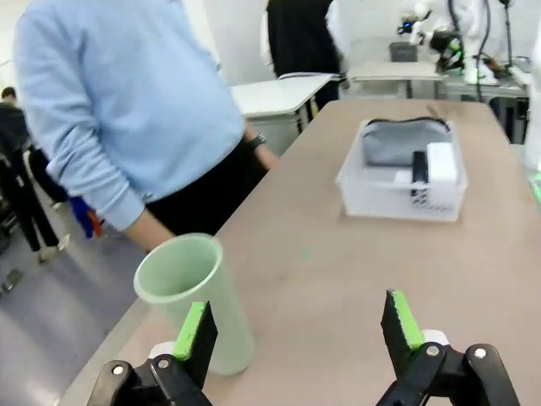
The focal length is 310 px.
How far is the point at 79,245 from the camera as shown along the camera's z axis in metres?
2.322

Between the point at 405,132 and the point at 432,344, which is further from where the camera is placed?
the point at 405,132

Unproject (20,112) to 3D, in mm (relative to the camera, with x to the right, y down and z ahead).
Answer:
(-2140, -787, 1998)

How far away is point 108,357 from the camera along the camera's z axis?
1314mm

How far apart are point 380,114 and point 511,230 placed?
59.7cm

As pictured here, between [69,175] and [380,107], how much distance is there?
35.90 inches

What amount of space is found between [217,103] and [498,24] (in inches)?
106.75

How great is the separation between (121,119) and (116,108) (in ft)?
0.078

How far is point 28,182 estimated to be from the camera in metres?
2.072

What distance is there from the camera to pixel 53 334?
4.981 ft

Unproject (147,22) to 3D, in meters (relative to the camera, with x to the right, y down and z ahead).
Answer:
(-0.238, -0.349, 0.508)

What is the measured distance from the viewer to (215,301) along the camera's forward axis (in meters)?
0.265

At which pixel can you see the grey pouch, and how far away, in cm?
(390, 144), 62.5 cm

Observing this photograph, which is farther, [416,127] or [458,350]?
[416,127]

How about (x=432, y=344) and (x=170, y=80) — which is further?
(x=170, y=80)

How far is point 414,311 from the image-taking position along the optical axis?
348 mm

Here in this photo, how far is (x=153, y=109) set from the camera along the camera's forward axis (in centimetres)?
54.6

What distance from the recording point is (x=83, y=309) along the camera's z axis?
1.675 metres
